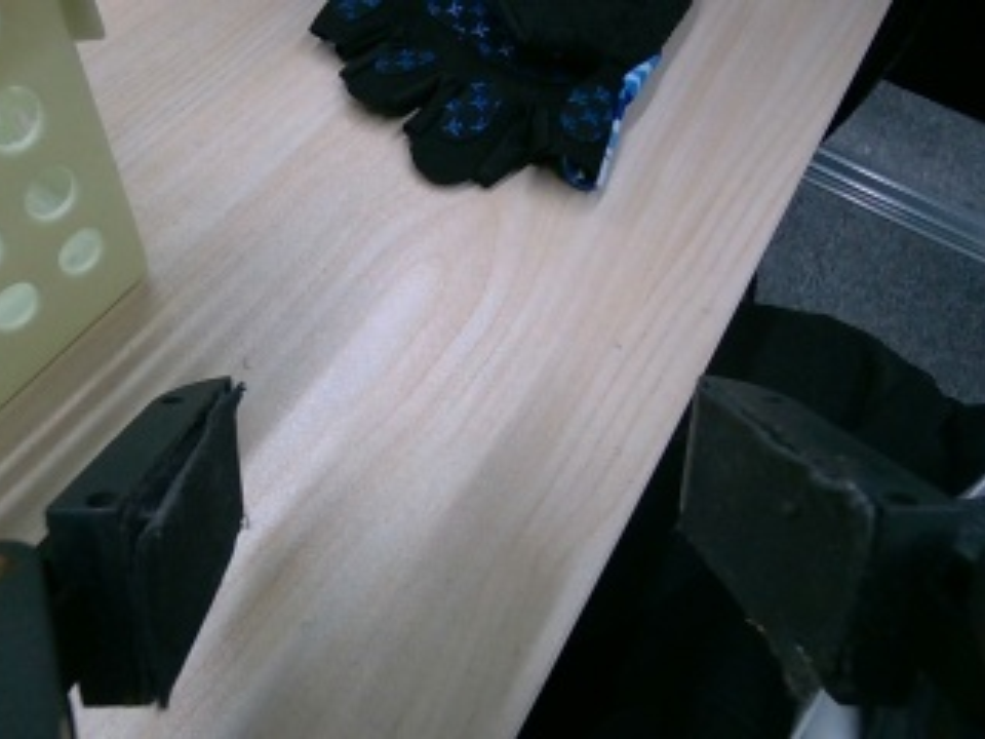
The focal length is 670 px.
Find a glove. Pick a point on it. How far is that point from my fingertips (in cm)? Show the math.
Where the fingertips would meet: pixel (466, 414), depth ≈ 11.4 cm
Glove: pixel (521, 103), depth ≈ 17.1 cm
Forward = object depth − fingertip depth = 17.1 − 11.4 = 5.7 cm
Right of the fingertips ≈ 1.9 cm
Down from the fingertips ≈ -7.6 cm
Straight-line distance = √(forward² + right² + down²) = √(5.7² + 1.9² + (-7.6)²) = 9.7 cm
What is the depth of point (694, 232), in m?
0.165
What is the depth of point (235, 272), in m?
0.147
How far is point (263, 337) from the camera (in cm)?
14.1
